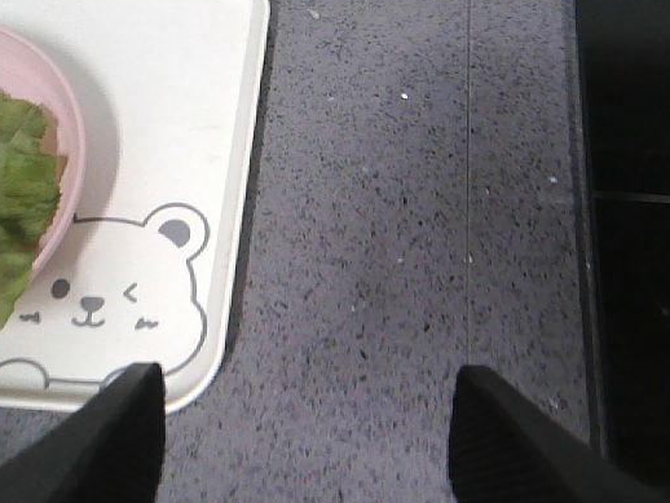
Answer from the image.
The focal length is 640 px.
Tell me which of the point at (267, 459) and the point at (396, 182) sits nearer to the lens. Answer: The point at (267, 459).
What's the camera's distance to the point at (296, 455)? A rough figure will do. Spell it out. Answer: Two hundred seventy-five millimetres.
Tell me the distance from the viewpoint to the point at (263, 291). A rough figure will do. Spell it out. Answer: Three hundred two millimetres.
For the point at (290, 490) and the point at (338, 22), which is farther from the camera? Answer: The point at (338, 22).
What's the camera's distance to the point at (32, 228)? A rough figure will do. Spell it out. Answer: Two hundred ninety-three millimetres.
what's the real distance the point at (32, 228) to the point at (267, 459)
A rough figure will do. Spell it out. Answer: One hundred fifty millimetres.
